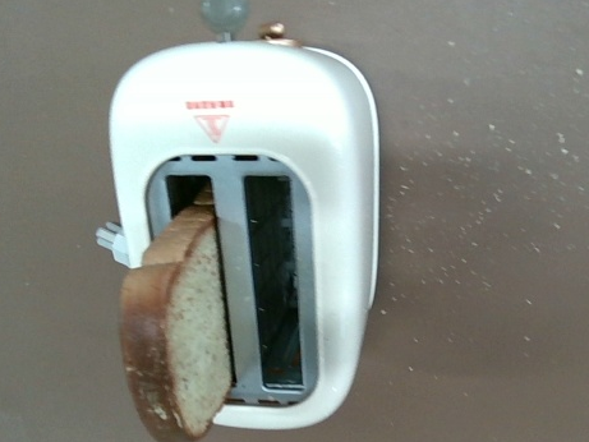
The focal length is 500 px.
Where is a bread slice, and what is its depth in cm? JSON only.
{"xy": [174, 337], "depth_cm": 21.9}
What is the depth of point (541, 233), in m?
0.404
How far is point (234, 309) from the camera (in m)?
0.283
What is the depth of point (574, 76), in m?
0.357
